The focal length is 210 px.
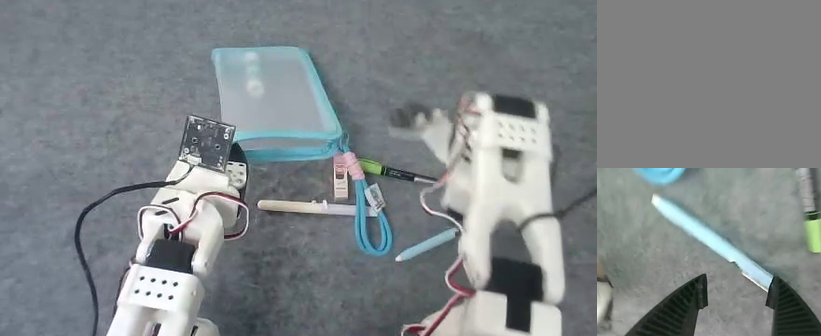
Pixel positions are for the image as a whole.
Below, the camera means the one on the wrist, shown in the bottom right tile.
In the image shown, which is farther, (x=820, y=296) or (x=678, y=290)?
(x=820, y=296)

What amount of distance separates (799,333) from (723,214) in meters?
0.101

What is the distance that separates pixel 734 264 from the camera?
178 millimetres

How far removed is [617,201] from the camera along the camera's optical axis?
17.6 centimetres

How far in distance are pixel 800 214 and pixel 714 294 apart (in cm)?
10.2

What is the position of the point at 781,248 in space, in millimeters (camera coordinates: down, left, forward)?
(-2, -56, 162)

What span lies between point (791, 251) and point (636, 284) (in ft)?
0.482

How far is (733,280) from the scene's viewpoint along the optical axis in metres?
0.186

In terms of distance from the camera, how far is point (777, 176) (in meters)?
0.140

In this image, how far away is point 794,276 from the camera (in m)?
0.171

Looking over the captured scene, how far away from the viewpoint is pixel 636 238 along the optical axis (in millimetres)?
189

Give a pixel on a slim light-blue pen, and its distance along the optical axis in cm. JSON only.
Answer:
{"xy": [708, 235], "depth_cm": 16.9}

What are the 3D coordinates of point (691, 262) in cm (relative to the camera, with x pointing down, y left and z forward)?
(0.9, 1.5, 18.7)

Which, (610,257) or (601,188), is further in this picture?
(610,257)

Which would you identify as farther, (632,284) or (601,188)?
(632,284)

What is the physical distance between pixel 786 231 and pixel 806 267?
3.5 centimetres

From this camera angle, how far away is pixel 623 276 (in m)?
0.212

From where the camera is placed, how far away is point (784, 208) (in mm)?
148
